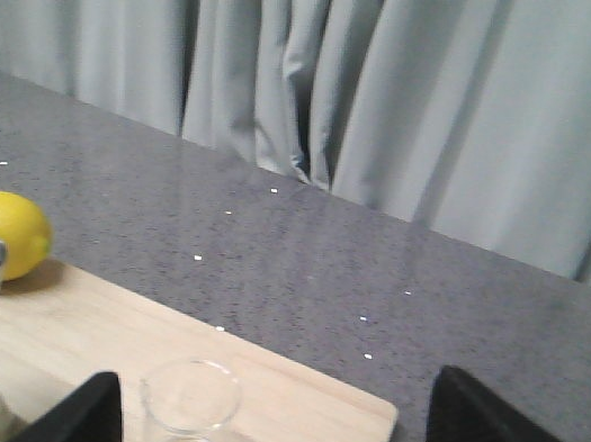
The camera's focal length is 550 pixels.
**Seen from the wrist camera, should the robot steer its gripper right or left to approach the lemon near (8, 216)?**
Left.

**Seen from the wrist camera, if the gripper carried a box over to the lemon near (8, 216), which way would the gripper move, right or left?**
Left.

